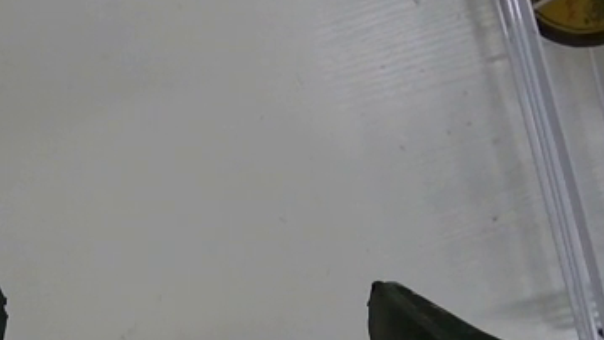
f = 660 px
Drag the rack at (547, 148) horizontally toward the nearest side edge of the frame. Which of its sides is at the front, left or right?
Answer:
right
If you stood in front of the camera facing into its lens, which hand would be on the side of the rack at (547, 148): right or left?
Answer:
left
